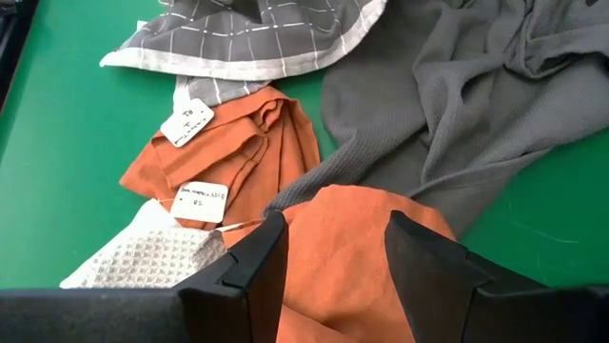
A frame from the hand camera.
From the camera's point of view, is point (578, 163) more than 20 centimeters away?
Yes.
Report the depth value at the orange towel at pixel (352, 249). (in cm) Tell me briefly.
It's 18.7 centimeters away.
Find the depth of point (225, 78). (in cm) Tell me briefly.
I'd say 32.5 centimeters.
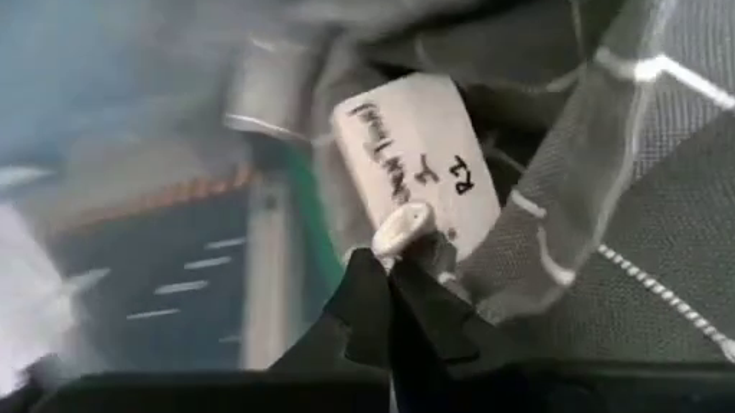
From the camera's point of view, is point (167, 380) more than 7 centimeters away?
No.
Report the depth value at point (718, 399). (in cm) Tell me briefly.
It's 3.7 centimeters away.
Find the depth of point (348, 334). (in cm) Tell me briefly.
I'd say 6.8 centimeters.
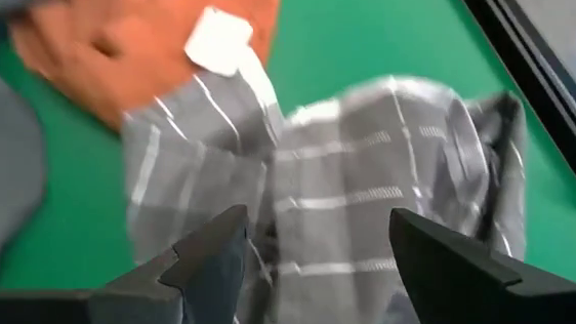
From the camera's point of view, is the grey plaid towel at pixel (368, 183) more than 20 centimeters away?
No.
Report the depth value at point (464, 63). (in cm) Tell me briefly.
It's 30.7 centimeters away.
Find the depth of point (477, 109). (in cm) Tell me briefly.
I'd say 25.8 centimeters.
